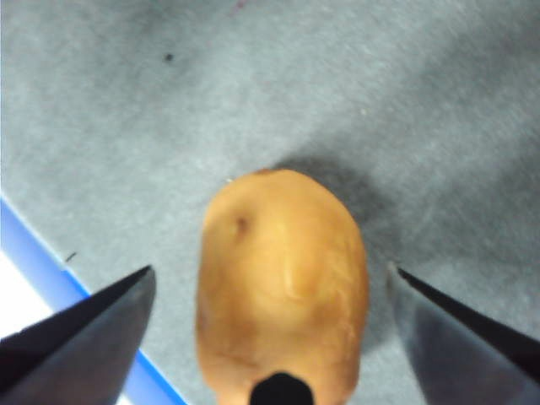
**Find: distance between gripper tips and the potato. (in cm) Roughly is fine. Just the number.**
3

